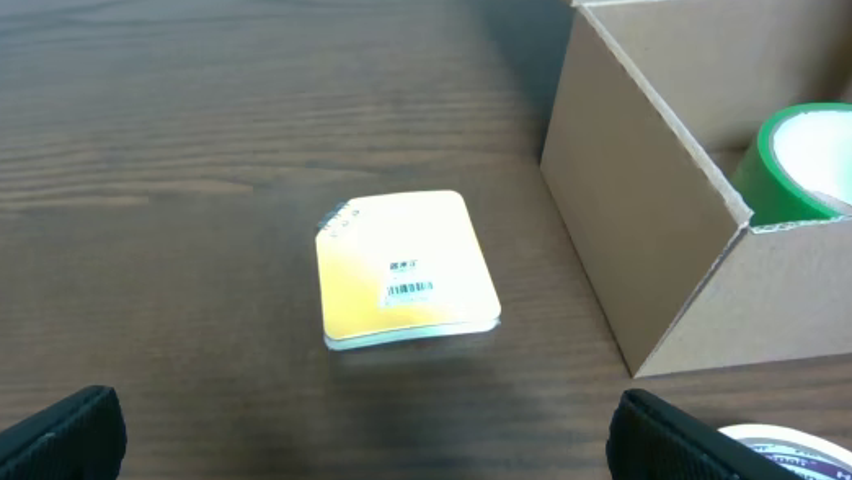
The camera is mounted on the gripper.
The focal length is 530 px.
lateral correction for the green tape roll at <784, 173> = right
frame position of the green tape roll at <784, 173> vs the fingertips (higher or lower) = higher
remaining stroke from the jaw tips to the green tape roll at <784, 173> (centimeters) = 13.5
